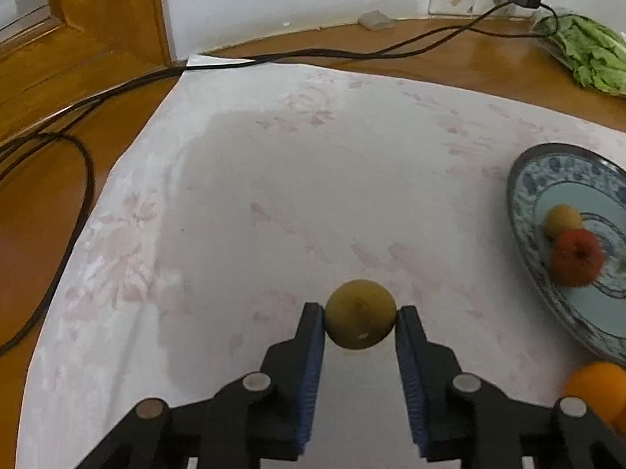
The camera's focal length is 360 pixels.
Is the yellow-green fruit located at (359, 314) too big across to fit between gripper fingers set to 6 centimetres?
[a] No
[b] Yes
[a]
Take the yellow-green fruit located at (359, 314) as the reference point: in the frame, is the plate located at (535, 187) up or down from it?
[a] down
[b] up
[b]
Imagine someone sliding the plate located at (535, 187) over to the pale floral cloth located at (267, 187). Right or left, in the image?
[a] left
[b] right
[a]
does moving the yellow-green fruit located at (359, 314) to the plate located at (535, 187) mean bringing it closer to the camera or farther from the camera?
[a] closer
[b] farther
[b]
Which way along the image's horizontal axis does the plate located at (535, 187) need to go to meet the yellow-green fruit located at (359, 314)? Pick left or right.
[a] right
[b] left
[b]
